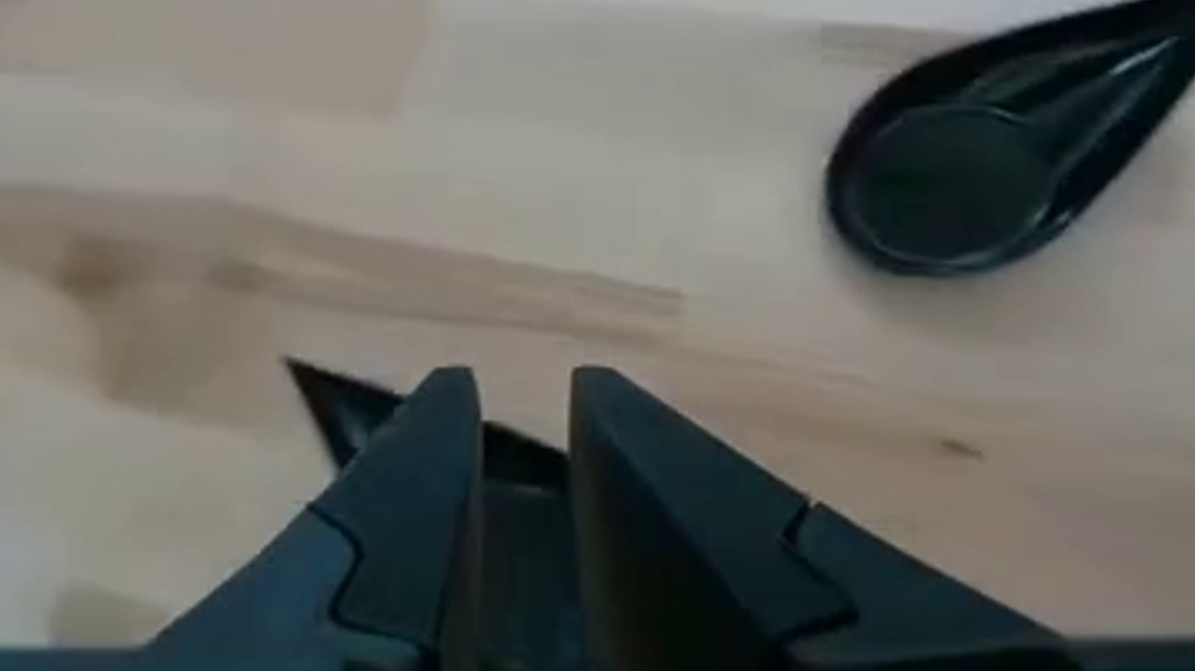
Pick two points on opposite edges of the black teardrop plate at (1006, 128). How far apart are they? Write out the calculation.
Physical size ~ 4.1 cm
Edge pixels: (1030, 28), (1089, 205)
Size in the image = sqrt((1089 - 1030)**2 + (205 - 28)**2) = 187 px
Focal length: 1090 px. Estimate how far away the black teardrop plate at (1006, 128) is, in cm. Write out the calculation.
Distance from the camera = focal length * physical size / size in the image = 1090 * 4.1 / 187 = 23.9 cm
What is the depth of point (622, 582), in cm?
8.6
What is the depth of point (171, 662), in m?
0.04
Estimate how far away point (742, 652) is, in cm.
6.3
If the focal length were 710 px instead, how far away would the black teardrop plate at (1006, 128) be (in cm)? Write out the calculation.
Distance from the camera = focal length * physical size / size in the image = 710 * 4.1 / 187 = 15.6 cm
